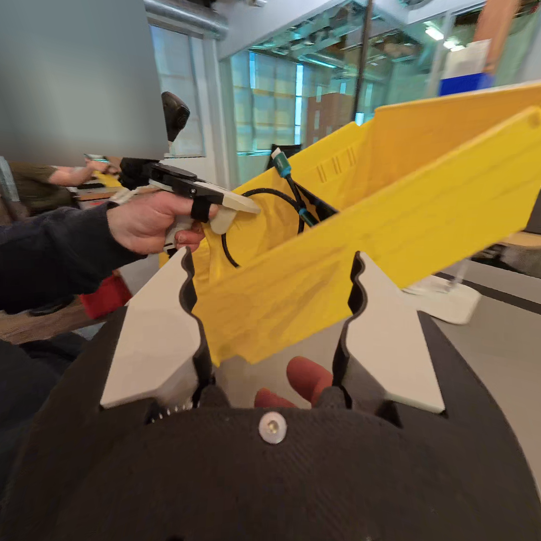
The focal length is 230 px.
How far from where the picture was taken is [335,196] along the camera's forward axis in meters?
0.345

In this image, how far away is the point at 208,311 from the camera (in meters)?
0.164

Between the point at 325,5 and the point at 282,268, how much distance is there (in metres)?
4.104

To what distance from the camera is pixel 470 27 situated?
3.028 m

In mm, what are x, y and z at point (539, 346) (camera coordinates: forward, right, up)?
(364, 427, -121)

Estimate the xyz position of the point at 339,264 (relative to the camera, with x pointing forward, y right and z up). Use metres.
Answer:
(0.165, 0.049, 0.004)

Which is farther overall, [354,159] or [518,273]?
[518,273]

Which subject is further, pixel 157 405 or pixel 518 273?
pixel 518 273

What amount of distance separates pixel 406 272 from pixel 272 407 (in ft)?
0.575

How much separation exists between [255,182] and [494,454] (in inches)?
12.64

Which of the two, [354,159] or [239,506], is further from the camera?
[354,159]

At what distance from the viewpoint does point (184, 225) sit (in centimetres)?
32.7

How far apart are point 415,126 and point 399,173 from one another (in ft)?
0.181

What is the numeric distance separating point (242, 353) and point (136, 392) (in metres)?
0.143

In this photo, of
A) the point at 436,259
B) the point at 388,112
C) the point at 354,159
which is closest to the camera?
the point at 436,259

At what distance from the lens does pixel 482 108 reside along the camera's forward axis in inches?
7.21

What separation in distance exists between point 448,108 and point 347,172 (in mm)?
135

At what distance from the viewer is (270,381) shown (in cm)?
32.0

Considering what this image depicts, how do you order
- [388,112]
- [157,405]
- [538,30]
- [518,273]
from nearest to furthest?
[157,405] → [388,112] → [518,273] → [538,30]

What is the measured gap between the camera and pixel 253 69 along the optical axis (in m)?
4.857

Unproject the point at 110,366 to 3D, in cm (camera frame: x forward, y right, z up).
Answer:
(6.6, -4.5, -2.7)

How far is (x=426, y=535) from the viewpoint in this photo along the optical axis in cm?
3.7

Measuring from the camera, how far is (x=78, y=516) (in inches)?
1.52
